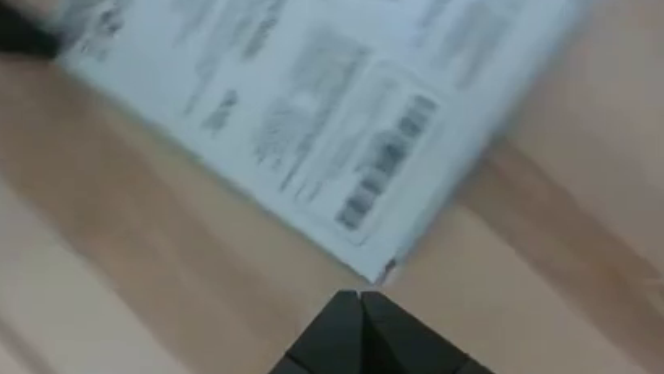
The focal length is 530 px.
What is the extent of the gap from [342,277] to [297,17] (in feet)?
0.234

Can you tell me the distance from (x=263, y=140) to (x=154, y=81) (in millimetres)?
38

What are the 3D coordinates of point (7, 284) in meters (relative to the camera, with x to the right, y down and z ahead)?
(-0.108, 0.032, 0.167)

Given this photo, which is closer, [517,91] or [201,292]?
[517,91]

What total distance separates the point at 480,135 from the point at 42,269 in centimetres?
14.0

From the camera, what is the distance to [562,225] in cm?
13.1

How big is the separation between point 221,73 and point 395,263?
2.81 inches

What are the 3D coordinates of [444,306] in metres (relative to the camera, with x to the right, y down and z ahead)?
(0.030, 0.032, 0.138)

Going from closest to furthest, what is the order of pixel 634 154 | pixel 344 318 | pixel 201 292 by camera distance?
pixel 344 318 < pixel 634 154 < pixel 201 292

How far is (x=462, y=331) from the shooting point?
0.451 feet

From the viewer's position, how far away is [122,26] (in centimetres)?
15.4

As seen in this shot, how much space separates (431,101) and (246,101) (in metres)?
0.050

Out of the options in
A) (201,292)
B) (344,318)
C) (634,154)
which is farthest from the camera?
(201,292)

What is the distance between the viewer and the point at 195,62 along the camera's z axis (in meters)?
0.149

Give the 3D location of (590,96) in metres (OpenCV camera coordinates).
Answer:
(0.062, -0.022, 0.129)

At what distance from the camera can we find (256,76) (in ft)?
0.478

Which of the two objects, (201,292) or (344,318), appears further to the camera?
(201,292)

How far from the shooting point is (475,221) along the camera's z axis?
0.136m

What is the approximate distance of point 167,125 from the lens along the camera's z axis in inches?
6.00

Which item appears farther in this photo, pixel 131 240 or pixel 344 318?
pixel 131 240

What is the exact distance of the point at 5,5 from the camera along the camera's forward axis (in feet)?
0.433

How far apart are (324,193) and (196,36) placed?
0.057 meters

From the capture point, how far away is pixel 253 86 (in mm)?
146
